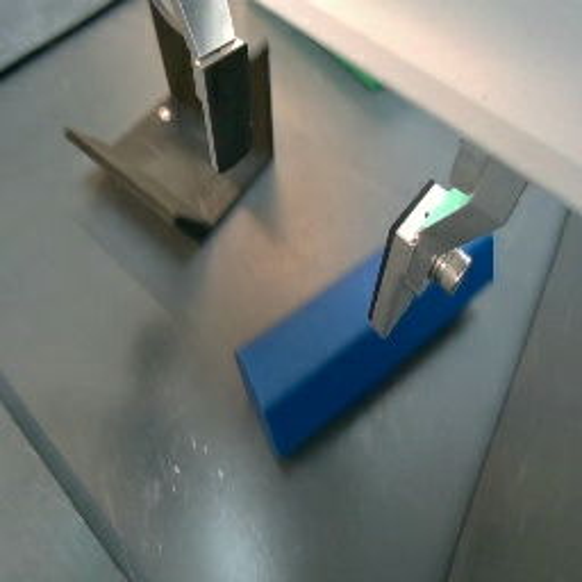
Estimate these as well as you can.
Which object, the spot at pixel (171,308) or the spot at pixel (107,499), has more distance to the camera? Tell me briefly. the spot at pixel (171,308)
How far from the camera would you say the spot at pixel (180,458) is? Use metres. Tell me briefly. I'd estimate 0.195 m.
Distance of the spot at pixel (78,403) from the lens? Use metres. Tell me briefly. Looks like 0.211 m.
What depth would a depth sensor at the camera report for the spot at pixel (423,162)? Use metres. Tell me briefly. Looks like 0.290 m.
